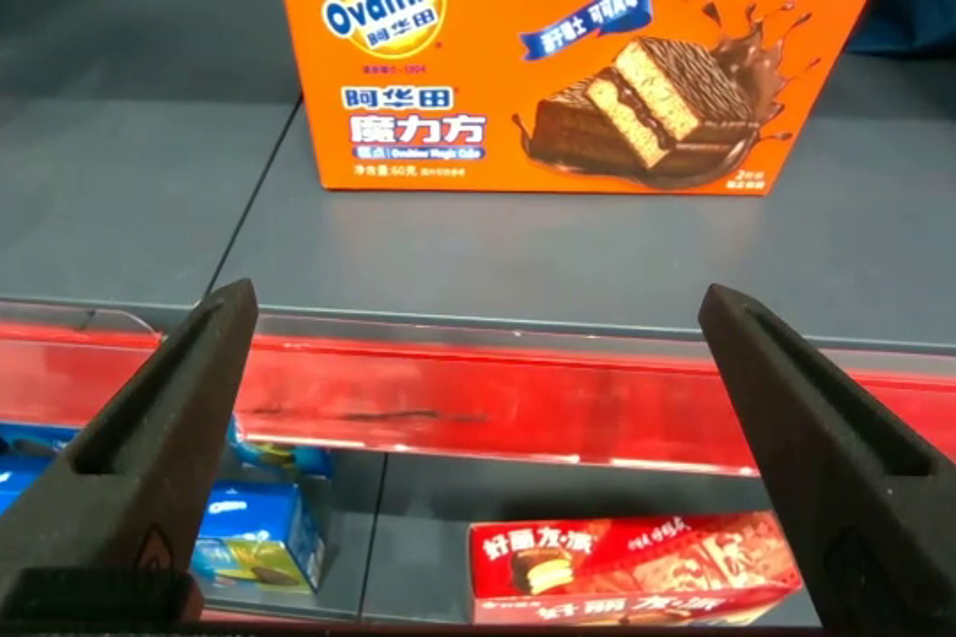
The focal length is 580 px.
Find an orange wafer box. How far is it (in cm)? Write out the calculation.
Position in the image: (553, 96)
Edge pixels: (305, 97), (817, 97)
Apparent size = 817 - 305 = 512 px
Real size ~ 18.8 cm
Depth = focal length * real size / apparent size = 580 * 18.8 / 512 = 21.3 cm
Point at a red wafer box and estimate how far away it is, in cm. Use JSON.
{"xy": [678, 568], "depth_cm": 44.9}
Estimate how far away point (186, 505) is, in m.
0.086
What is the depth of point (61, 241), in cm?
23.2
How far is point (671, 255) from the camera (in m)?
0.222
